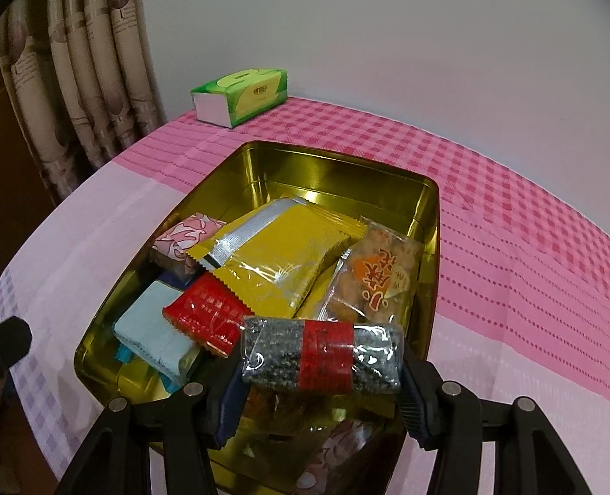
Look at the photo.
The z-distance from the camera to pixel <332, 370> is 0.086 m.
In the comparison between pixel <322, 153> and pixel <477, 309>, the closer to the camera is pixel <477, 309>.
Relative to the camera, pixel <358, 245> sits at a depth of 0.163 m.
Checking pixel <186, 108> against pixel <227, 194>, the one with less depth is pixel <227, 194>.
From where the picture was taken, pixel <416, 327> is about 0.131 m away.
